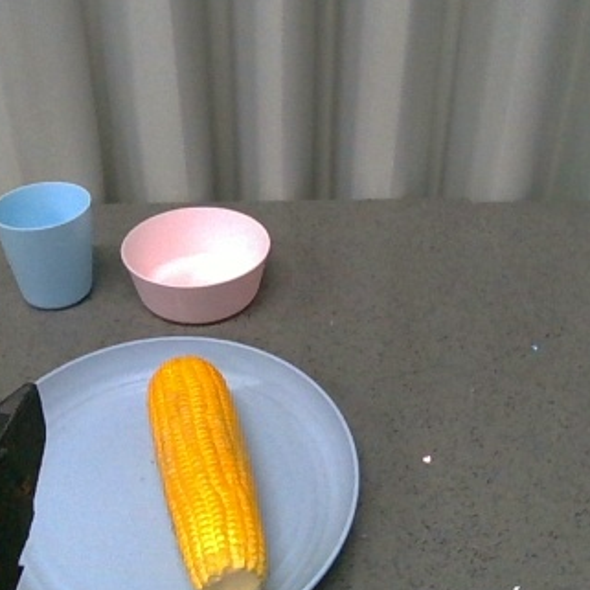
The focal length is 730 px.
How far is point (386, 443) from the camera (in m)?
0.458
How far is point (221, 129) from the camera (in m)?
0.751
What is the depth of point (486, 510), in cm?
41.3
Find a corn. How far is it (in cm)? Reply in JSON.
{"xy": [206, 476], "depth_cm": 37.8}
